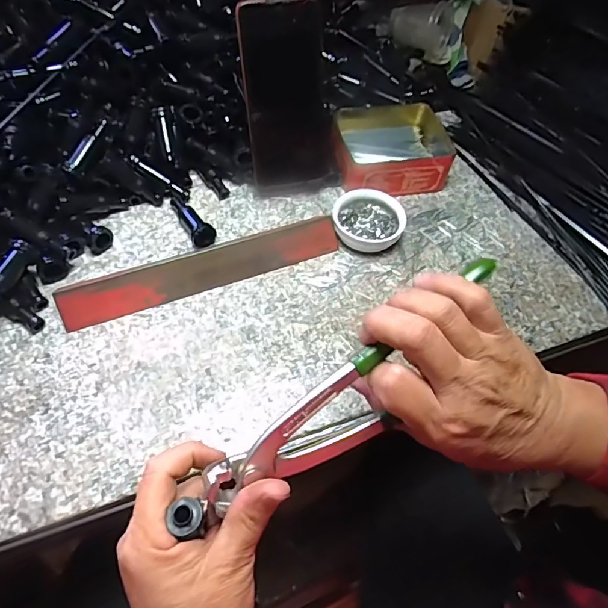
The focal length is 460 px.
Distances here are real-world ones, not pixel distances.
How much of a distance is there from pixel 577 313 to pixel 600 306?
0.028m

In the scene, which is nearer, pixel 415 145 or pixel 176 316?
pixel 176 316

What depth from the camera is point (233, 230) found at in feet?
1.569

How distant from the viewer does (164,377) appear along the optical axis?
37.9cm

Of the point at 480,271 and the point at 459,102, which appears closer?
the point at 480,271

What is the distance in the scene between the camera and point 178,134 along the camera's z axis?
48.6 centimetres

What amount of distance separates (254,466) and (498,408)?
13.1 cm

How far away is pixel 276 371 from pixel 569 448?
0.709ft

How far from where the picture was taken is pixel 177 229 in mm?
472

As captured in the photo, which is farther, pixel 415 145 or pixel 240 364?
pixel 415 145

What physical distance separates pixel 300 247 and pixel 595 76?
15.82 inches

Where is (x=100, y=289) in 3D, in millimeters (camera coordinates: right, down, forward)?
(-176, -12, 403)

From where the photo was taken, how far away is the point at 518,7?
625 millimetres

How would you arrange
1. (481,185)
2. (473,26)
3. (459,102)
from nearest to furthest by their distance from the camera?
(481,185) < (459,102) < (473,26)

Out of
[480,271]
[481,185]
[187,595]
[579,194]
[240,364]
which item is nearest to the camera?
[187,595]

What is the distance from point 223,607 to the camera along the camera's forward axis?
223 mm

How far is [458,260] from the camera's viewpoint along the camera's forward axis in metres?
0.476

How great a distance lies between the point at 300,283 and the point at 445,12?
19.43 inches

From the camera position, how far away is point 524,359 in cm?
25.3

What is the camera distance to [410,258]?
472 mm

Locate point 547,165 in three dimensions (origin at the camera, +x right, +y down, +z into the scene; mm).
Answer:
(271, -154, 516)

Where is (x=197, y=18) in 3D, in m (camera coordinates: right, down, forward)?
(-0.113, -0.302, 0.492)
